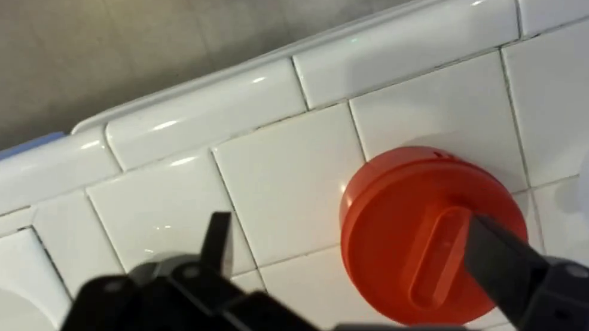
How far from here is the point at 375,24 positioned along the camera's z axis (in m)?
0.32

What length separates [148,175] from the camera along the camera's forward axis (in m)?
0.35

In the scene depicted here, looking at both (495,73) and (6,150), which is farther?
(6,150)

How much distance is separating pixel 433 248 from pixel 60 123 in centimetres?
133.7

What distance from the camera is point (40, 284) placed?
370 mm

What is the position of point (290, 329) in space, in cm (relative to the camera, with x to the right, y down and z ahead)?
(-0.1, 3.3, 8.6)

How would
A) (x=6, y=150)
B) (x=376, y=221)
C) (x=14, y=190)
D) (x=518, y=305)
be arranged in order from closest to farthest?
(x=518, y=305), (x=376, y=221), (x=14, y=190), (x=6, y=150)

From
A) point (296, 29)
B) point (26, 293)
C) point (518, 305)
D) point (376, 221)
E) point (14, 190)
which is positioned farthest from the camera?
point (296, 29)

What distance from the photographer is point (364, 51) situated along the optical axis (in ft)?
1.05

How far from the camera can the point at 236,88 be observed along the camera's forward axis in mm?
328

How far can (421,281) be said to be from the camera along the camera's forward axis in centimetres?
29.0

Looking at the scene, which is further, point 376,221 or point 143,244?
point 143,244

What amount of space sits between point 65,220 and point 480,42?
35.0 cm

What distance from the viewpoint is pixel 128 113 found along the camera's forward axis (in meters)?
0.34

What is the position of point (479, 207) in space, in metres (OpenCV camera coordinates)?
(0.118, 0.027, 0.287)

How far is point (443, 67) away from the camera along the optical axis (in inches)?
12.75

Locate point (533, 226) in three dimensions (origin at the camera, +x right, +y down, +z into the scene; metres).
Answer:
(0.187, 0.048, 0.354)

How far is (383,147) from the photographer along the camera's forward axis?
13.37 inches

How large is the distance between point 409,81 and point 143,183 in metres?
0.22

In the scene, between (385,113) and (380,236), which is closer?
(380,236)

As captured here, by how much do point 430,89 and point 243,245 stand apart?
0.19m

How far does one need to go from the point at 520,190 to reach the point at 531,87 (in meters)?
0.08

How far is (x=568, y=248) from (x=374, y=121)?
0.613 ft
